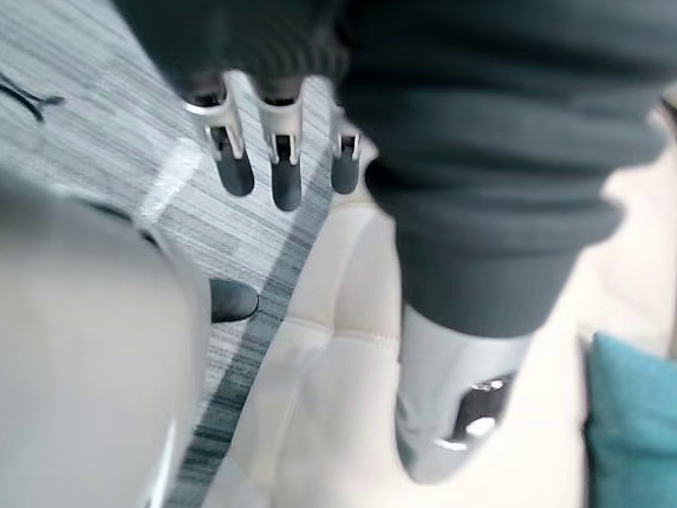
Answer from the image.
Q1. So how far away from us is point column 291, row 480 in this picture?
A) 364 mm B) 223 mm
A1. A

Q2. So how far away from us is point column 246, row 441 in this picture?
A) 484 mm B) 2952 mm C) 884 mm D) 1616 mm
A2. A

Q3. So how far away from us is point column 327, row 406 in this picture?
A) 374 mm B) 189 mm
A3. A

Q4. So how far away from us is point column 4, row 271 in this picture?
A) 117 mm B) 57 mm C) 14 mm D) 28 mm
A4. A

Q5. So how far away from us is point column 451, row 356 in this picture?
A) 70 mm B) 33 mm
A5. A

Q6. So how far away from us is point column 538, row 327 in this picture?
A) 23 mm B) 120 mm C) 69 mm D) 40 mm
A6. C

